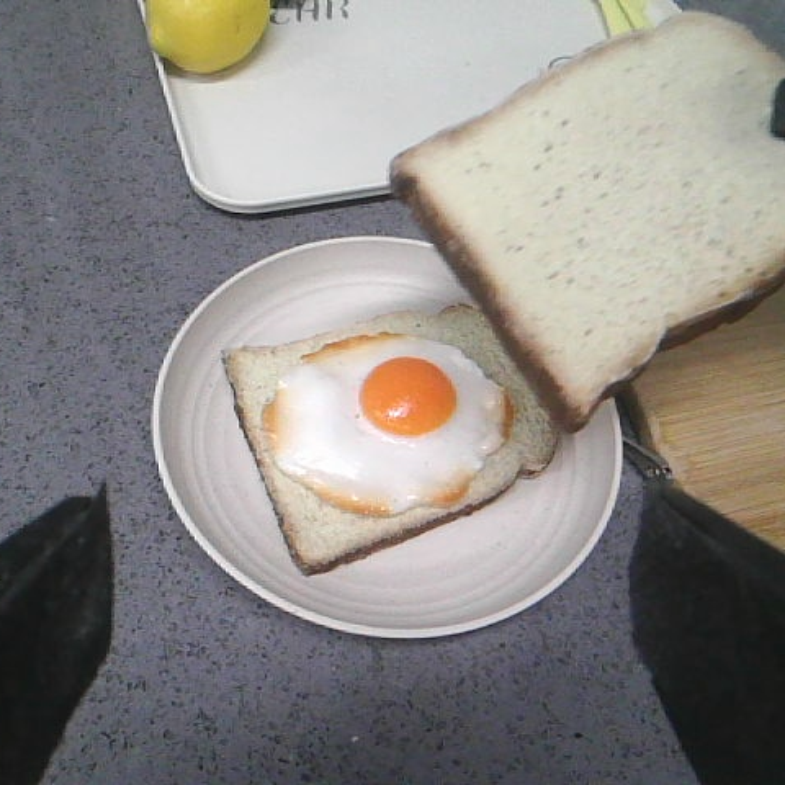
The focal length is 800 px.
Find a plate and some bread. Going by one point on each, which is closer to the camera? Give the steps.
Plate: at (499, 573), depth: about 32.0 cm
Bread: at (630, 197), depth: about 26.6 cm
Compare the depths: 26.6 < 32.0
Closer to the camera: bread
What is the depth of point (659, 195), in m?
0.266
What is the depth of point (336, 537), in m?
0.312
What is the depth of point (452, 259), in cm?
26.7
